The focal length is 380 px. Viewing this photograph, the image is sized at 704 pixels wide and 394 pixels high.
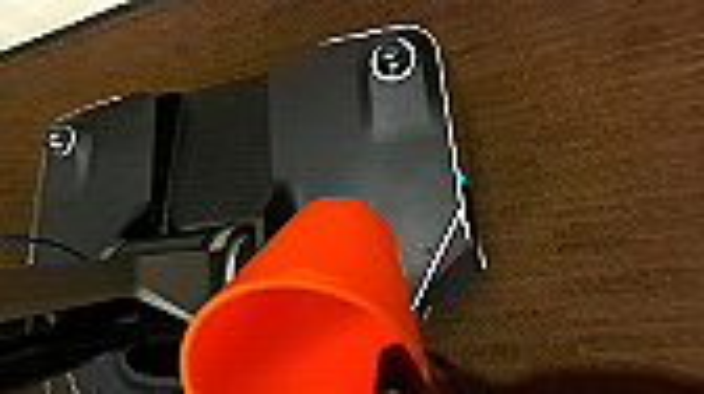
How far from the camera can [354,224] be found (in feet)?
0.58

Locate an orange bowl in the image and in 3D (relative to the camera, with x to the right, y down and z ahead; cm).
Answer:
(303,303), at (-2.0, 4.6, 16.2)

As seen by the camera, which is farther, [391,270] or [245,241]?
[245,241]

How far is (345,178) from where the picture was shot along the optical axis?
0.46m

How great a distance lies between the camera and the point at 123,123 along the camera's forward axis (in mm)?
586

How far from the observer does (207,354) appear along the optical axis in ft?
0.43

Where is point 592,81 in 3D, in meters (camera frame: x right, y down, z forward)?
(0.383, -0.183, 0.600)

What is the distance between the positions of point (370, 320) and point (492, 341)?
608 millimetres

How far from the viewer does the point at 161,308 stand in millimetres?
317

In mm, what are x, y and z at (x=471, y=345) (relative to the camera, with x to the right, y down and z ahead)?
(215, 268, 679)

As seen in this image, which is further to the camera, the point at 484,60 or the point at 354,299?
the point at 484,60

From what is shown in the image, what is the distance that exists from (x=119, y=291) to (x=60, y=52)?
92.3 centimetres

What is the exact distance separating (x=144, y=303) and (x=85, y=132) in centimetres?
40.9

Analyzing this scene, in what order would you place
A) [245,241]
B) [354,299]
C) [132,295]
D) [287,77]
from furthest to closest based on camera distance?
[287,77]
[245,241]
[132,295]
[354,299]

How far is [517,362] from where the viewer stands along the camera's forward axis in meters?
0.67

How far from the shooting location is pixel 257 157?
538 millimetres

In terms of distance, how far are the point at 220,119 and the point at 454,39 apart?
401 millimetres

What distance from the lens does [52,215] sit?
23.27 inches
